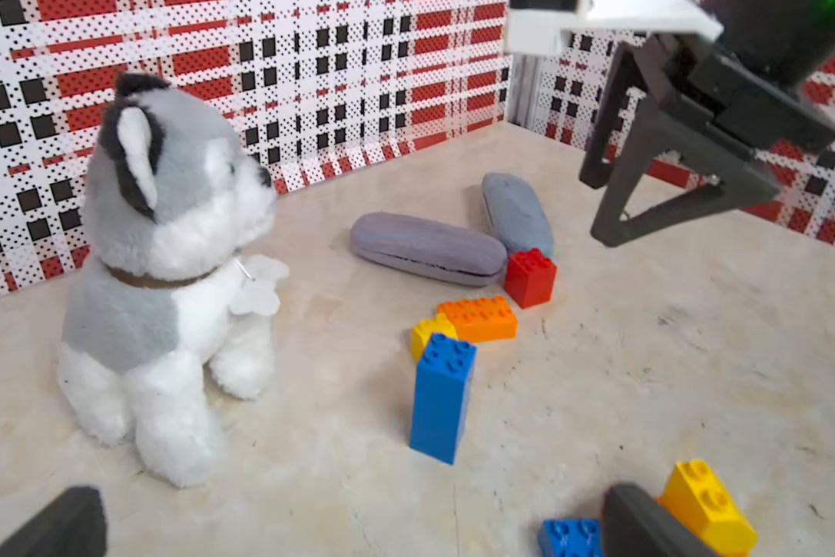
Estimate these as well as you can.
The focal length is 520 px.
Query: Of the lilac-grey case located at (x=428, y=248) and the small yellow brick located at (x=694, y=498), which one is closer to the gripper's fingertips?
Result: small yellow brick
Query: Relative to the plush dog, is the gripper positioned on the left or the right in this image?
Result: right
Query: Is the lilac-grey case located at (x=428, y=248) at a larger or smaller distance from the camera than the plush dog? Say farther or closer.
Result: farther
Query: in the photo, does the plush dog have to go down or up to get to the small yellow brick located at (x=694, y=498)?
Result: down
